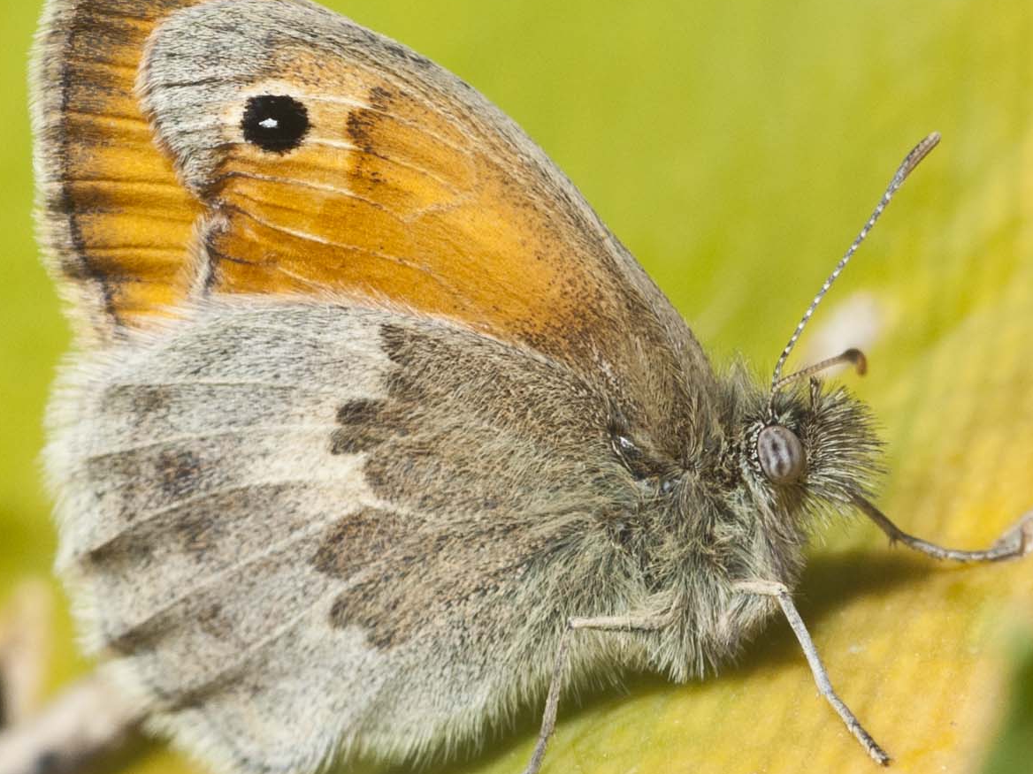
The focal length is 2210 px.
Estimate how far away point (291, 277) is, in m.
0.048
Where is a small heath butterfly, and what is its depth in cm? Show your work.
Pixel: (389, 393)
Edge pixels: (33, 108), (885, 756)
Span in pixels = sqrt((885 - 33)^2 + (756 - 108)^2) = 1070 px
True span: about 2.3 cm
Depth = focal length * true span / span in pixels = 2210 * 2.3 / 1070 = 4.8 cm
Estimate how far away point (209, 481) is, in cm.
4.8
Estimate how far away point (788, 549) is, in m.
0.046
